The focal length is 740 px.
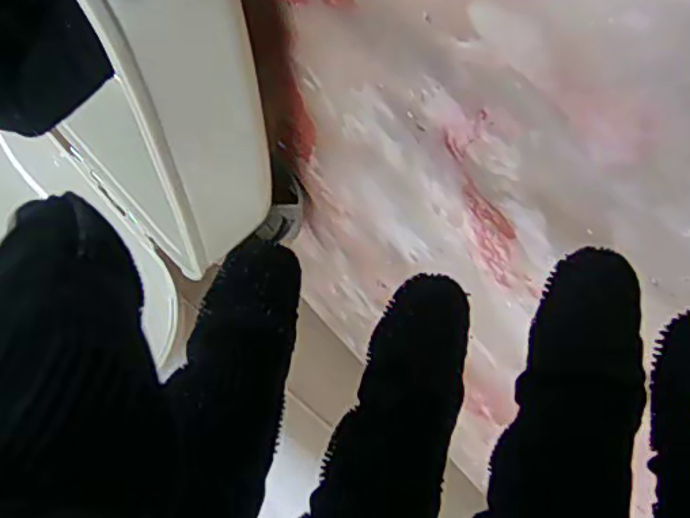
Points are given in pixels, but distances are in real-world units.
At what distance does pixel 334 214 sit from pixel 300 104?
0.063 meters

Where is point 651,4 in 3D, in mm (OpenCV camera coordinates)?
(58, -49, 149)

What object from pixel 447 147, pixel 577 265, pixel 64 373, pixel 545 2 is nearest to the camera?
pixel 64 373

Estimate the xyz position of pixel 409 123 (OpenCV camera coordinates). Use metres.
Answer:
(0.020, -0.044, 0.240)

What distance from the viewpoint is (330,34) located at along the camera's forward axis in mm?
241

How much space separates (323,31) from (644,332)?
0.134 meters

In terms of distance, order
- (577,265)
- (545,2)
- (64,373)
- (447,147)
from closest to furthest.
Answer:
(64,373), (577,265), (545,2), (447,147)

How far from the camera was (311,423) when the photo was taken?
0.463 metres

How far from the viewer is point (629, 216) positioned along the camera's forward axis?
19.3cm

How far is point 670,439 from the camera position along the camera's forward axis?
0.114 meters

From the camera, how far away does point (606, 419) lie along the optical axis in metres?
0.118

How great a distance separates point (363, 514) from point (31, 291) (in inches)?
2.68

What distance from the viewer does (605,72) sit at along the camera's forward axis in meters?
0.168

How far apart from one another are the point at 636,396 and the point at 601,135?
0.078m

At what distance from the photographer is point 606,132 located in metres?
0.179

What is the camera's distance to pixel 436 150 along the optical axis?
239 mm

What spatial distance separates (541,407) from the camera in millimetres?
121

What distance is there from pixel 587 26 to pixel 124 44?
117mm

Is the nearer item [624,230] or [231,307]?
[231,307]

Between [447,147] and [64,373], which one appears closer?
[64,373]

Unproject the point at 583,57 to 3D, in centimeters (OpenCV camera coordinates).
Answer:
(5.2, -4.5, 17.0)

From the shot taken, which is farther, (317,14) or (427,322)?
(317,14)

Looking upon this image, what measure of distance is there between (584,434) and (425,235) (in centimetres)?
17.2
